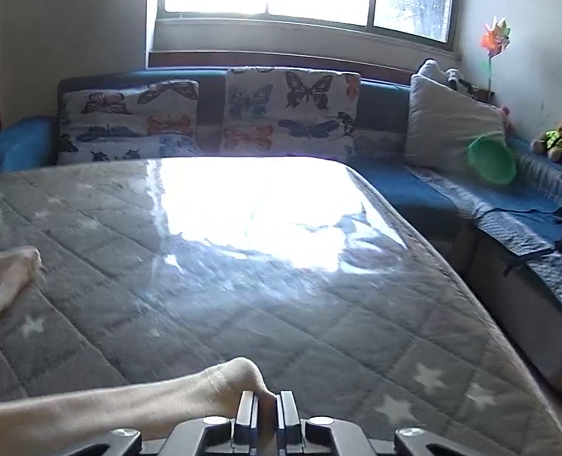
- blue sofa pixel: column 383, row 100
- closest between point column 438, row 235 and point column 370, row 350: point column 370, row 350
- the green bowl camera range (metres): 1.8
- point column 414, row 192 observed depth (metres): 1.6
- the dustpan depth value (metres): no dustpan visible
